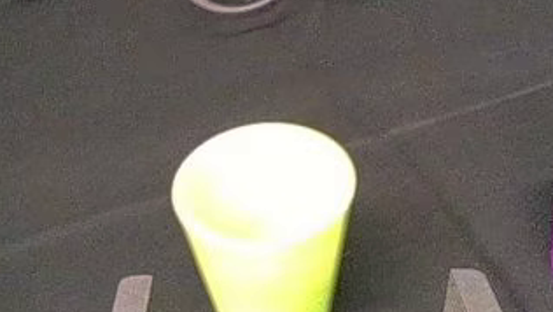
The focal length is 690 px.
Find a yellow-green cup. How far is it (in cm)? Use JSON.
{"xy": [263, 193], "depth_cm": 27.6}
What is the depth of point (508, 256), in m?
0.319
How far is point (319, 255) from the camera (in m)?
0.238
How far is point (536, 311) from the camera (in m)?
0.296
